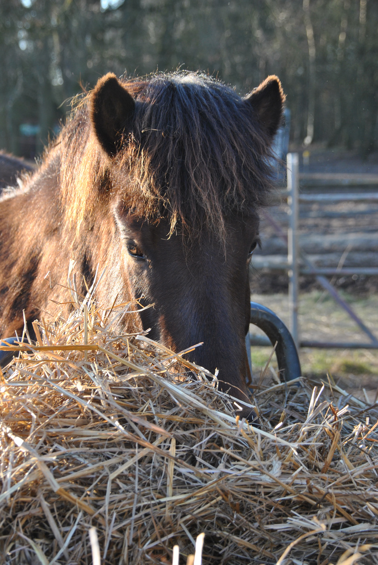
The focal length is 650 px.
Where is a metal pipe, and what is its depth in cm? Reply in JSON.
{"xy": [294, 243], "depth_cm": 352.4}
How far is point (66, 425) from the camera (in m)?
1.097
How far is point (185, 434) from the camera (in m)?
1.130
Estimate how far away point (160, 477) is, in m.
1.067
